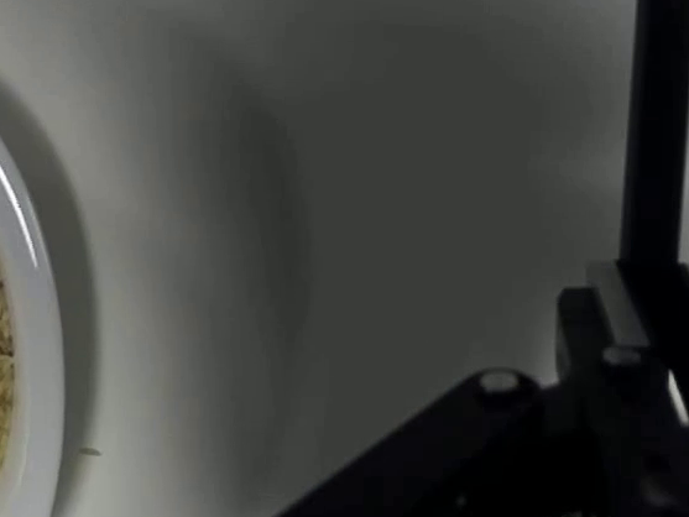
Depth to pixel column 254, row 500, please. 32.0 centimeters
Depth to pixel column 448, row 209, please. 28.1 centimeters
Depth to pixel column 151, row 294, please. 31.3 centimeters
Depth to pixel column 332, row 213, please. 29.1 centimeters
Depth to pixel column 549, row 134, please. 26.7 centimeters
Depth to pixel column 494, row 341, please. 28.6 centimeters
